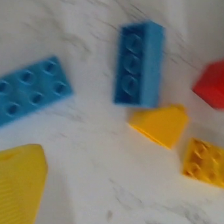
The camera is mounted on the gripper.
Operator: In a straight line, how far is the blue brick near x=139, y=63 from the fingertips (cm)?
Robot: I estimate 10.4 centimetres.
Operator: How far the fingers are from the flat blue plate near x=16, y=93 (cm)?
Robot: About 11.6 centimetres straight-line.
Operator: Give the distance from the end effector fingertips to the yellow slope near x=158, y=125. Give it in cm.
Robot: I'd put it at 9.2 centimetres.
